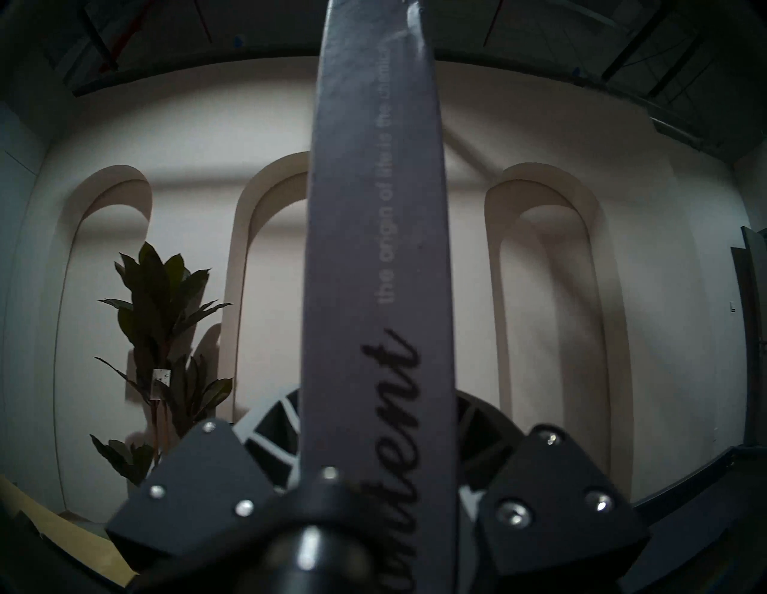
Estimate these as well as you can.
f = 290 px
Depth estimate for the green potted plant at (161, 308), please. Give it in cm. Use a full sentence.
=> The camera's distance to the green potted plant at (161, 308) comes out to 106.2 cm.
